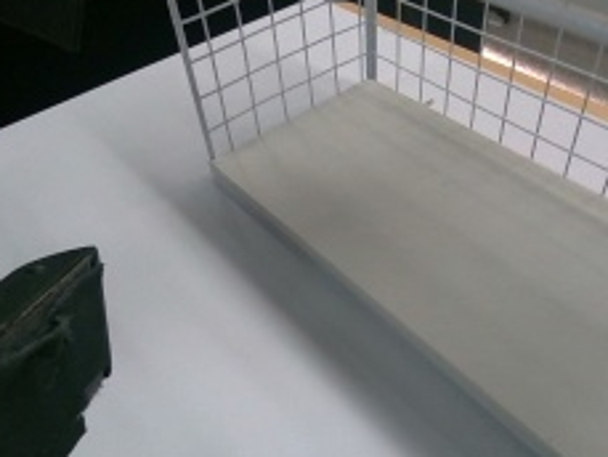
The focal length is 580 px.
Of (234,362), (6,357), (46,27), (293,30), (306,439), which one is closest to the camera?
(6,357)

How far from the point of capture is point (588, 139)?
15.66 inches

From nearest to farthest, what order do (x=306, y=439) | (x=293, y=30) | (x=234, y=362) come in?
(x=306, y=439) < (x=234, y=362) < (x=293, y=30)

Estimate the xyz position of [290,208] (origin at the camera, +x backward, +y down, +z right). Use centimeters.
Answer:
(-36.3, -1.2, -0.8)

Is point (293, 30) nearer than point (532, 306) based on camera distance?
No

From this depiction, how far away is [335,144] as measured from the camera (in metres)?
0.40

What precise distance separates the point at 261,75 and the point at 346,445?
1.111ft

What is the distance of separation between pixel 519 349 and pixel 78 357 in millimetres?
239

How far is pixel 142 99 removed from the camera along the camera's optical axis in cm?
50.3

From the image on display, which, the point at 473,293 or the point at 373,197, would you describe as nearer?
the point at 473,293

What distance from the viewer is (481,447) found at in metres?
0.26

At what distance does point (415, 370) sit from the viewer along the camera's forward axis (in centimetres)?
29.0

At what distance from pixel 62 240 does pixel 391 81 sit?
11.03 inches

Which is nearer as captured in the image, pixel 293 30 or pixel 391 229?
pixel 391 229

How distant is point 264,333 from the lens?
316 mm

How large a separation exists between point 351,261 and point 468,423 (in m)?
0.11

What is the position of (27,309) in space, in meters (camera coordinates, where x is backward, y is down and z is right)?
(-0.072, 0.010, -0.034)

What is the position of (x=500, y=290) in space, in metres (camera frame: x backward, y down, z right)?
(-0.299, 0.033, 0.103)

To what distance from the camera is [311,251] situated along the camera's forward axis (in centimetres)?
33.8

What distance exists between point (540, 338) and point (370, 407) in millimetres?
89

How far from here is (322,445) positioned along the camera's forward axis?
0.880 feet

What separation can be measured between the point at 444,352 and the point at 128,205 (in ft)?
0.79

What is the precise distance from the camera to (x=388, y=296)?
306 mm
